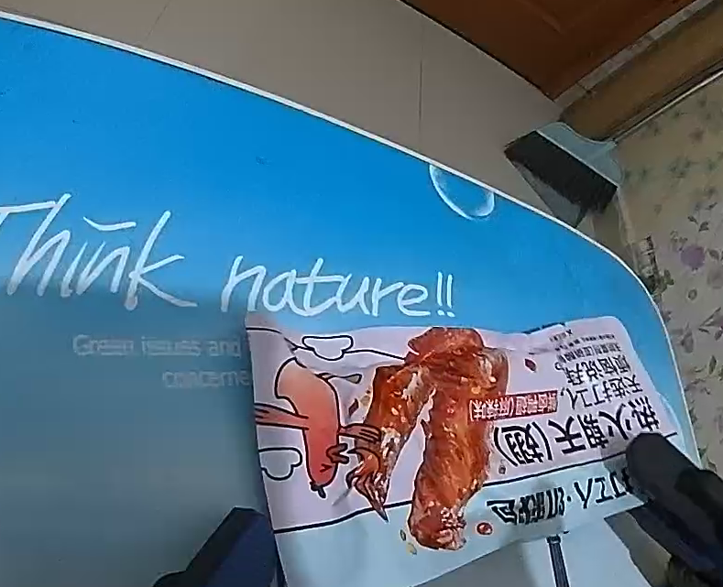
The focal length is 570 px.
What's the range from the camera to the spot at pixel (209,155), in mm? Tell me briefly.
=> 163 mm or so.
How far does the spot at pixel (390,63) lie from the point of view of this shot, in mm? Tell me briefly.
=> 1250 mm.
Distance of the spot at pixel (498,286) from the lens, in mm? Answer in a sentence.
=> Its depth is about 210 mm.
